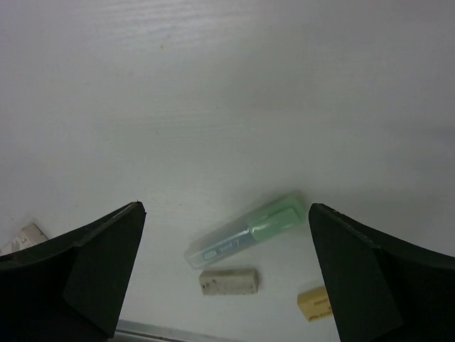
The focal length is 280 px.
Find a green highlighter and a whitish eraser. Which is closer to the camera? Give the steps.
Green highlighter: at (271, 220), depth ≈ 22.8 cm
Whitish eraser: at (228, 281), depth ≈ 25.7 cm
Comparison: 22.8 < 25.7
Closer: green highlighter
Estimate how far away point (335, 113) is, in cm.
20.2
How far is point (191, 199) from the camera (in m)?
0.25
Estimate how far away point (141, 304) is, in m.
0.31
